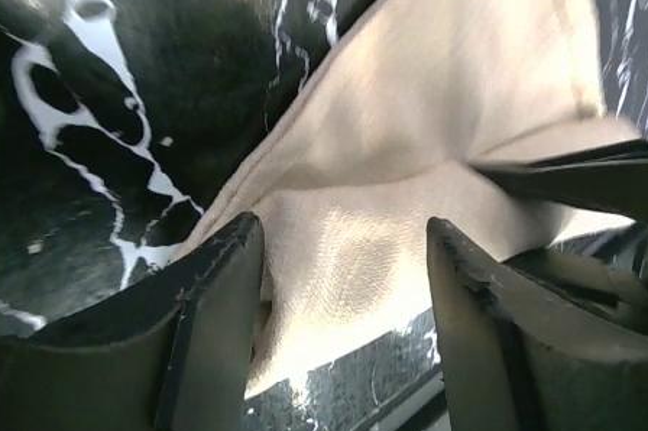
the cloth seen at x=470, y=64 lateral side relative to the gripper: Right
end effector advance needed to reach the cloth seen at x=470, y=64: 3.4 in
